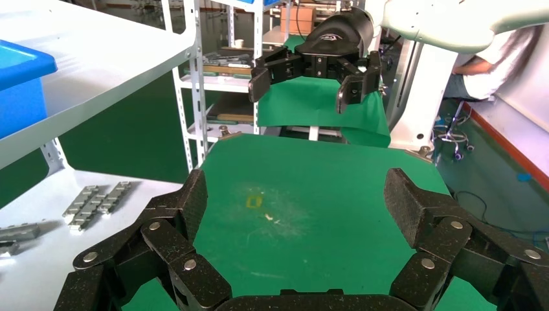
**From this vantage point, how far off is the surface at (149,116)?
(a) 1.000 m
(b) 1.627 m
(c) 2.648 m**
(c) 2.648 m

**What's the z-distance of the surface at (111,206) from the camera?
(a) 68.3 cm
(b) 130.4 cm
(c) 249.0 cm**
(a) 68.3 cm

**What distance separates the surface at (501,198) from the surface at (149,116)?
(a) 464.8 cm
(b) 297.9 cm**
(b) 297.9 cm

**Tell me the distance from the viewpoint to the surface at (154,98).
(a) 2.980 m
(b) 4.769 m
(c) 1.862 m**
(a) 2.980 m

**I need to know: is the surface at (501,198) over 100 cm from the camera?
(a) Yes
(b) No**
(a) Yes

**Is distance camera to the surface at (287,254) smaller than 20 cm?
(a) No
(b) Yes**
(a) No

